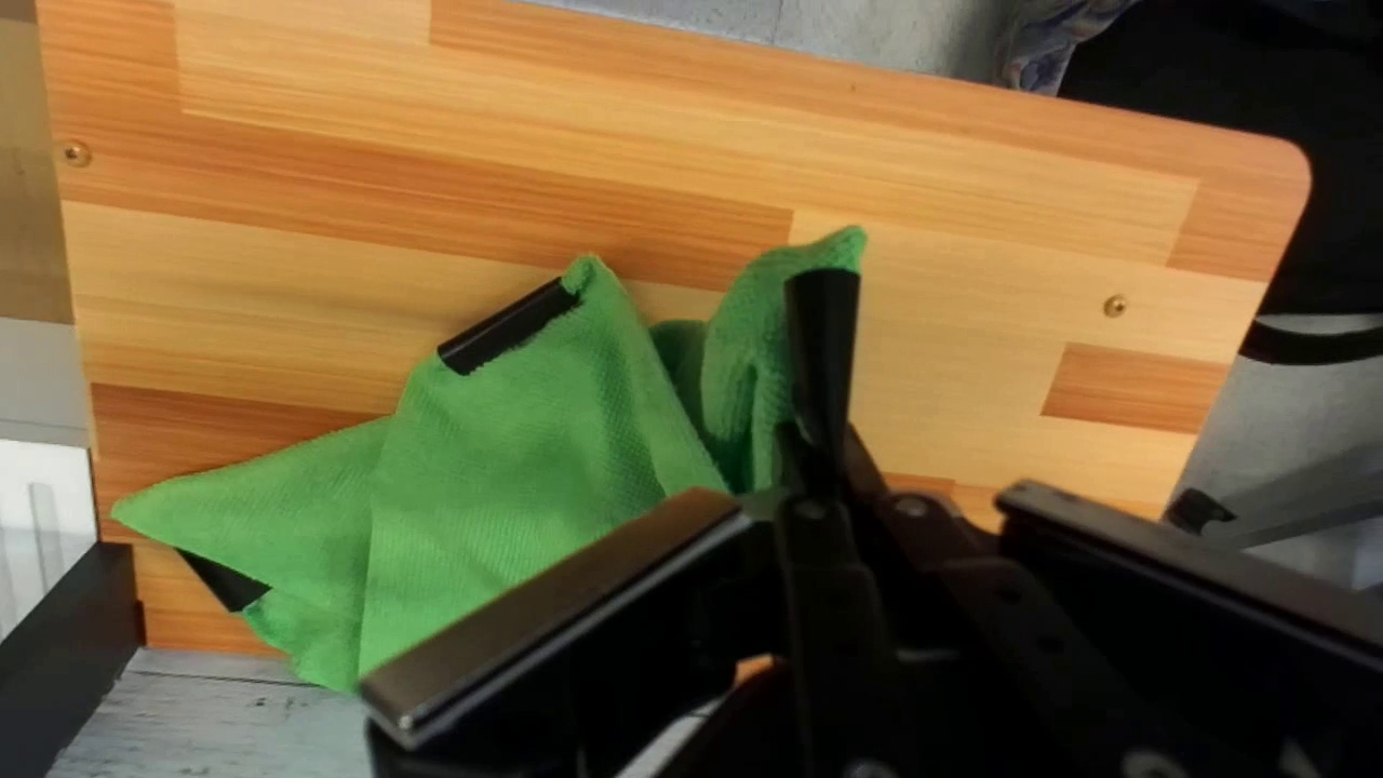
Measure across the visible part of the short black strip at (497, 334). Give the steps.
True size ≈ 4.7 cm
Opposite edges: (446, 364), (569, 292)
Size in the image = √((569 − 446)² + (364 − 292)²) = 143 px
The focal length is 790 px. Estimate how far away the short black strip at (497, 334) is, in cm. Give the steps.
Distance = focal length × true size / size in the image = 790 × 4.7 / 143 = 26.0 cm
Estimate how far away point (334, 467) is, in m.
0.274
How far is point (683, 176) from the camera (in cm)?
24.9
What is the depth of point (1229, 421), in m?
0.932
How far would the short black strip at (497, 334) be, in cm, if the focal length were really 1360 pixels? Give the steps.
Distance = focal length × true size / size in the image = 1360 × 4.7 / 143 = 44.7 cm
